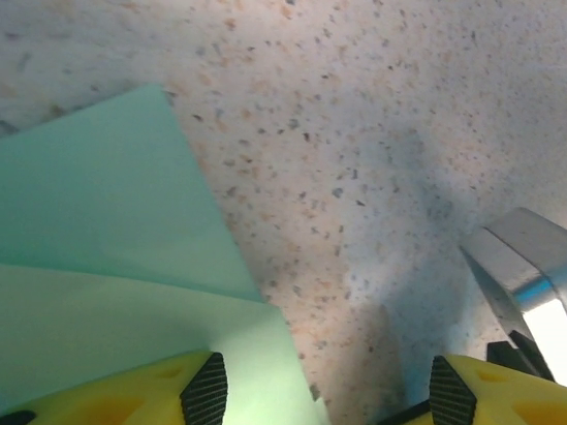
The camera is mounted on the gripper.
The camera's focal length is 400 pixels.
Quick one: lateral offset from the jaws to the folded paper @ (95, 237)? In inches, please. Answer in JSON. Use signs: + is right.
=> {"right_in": -1.8}
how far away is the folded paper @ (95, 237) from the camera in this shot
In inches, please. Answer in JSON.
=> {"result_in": 3.1}
